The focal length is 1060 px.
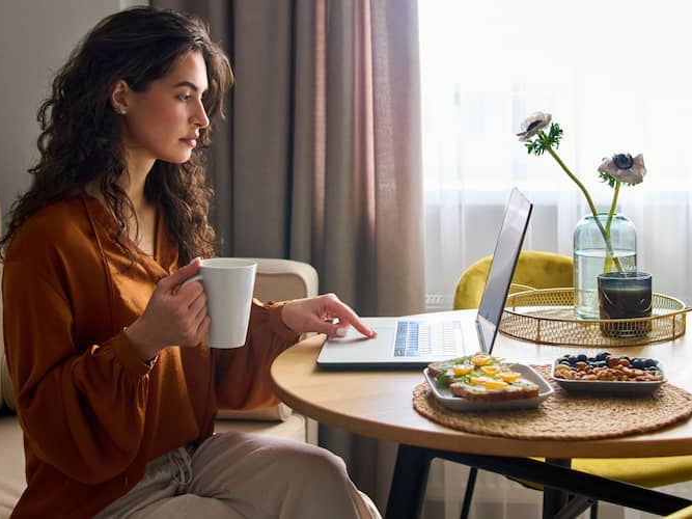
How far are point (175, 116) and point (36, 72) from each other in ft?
3.96

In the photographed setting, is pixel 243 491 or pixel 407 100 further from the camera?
pixel 407 100

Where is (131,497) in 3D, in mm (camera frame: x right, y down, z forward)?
(-309, 343, 1533)

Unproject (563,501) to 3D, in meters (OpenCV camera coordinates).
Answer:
(0.44, 0.49, 2.10)

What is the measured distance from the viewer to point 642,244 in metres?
2.76

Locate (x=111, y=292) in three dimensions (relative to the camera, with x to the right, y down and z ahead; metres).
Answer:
(-0.34, 0.05, 1.52)

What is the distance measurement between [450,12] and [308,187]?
61 centimetres

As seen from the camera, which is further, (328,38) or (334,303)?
(328,38)

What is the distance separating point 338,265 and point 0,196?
0.89 meters

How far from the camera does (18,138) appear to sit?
2.73m

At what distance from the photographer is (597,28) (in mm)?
2743

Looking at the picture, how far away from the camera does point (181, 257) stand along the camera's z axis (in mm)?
1797

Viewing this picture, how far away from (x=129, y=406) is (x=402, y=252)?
1.44m

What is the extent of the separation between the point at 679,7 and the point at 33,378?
1975 millimetres

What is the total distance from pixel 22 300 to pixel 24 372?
10 cm

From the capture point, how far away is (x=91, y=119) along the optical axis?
5.36 feet

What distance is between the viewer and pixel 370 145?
2800 mm

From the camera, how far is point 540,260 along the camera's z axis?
2.37 metres

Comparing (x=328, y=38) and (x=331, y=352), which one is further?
(x=328, y=38)

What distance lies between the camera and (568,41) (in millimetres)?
2765

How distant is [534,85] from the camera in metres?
2.80
